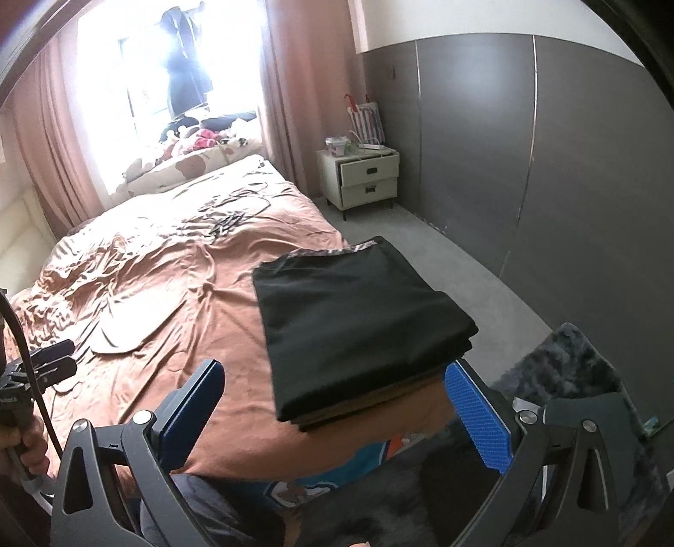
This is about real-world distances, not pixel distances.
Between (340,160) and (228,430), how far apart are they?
161.9 cm

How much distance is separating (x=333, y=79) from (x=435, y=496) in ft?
7.685

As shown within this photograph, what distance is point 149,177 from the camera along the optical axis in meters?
1.423

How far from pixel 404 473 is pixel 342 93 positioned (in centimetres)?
223.3

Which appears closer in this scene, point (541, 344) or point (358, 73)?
point (541, 344)

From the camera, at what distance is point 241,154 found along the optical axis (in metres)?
1.700

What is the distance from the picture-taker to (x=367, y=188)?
178.9 cm

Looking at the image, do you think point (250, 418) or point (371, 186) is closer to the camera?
point (250, 418)

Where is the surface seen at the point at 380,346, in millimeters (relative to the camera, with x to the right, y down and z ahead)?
(62, 103, 365)

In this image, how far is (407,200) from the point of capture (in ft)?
6.160

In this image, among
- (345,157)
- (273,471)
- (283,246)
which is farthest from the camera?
(345,157)

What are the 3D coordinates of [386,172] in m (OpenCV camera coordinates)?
(0.349, -0.716, 1.779)

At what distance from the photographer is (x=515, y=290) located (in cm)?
115.4

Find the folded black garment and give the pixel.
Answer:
[360,322]

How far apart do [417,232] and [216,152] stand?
149.2cm

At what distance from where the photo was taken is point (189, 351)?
44.6 cm

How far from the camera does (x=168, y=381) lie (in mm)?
388

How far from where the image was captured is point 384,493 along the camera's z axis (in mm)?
537
